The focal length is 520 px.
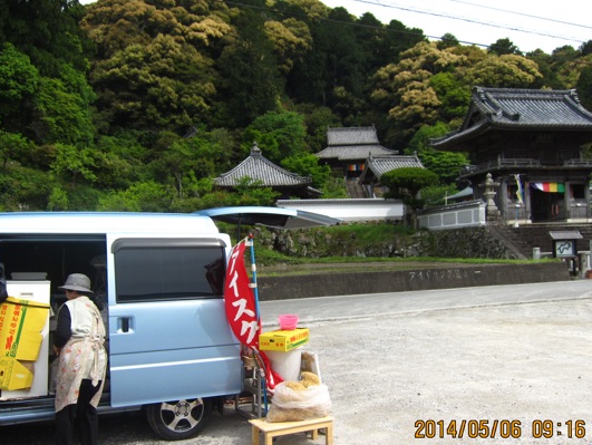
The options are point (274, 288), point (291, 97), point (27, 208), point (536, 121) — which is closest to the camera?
point (274, 288)

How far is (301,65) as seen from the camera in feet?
222

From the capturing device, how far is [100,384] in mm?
4377

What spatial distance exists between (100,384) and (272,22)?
217 feet

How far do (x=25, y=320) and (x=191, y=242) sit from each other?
5.24 ft

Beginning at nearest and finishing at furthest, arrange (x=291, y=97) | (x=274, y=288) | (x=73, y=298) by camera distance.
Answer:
(x=73, y=298), (x=274, y=288), (x=291, y=97)

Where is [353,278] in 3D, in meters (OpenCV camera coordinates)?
(1.93, 1.87, 17.48)

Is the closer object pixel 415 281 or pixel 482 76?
pixel 415 281

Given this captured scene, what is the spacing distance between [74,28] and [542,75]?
46432 millimetres

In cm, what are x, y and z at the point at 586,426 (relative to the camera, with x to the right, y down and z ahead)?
(268, 188, 486)

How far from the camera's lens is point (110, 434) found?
16.4 ft

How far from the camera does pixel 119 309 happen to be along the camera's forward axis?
4528 millimetres

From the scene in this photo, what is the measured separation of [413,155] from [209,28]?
24720 millimetres

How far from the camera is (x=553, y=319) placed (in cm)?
1143

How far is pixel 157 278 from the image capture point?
4734 mm

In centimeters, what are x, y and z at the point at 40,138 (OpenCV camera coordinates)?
(-1559, -511, 3136)

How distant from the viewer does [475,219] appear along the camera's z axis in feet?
93.6

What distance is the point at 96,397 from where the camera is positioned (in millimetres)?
4350

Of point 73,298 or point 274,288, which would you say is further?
point 274,288

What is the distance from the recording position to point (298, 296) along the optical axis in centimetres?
1658

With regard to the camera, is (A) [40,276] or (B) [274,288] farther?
(B) [274,288]

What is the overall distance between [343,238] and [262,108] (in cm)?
2483

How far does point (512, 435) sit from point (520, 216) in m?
28.1
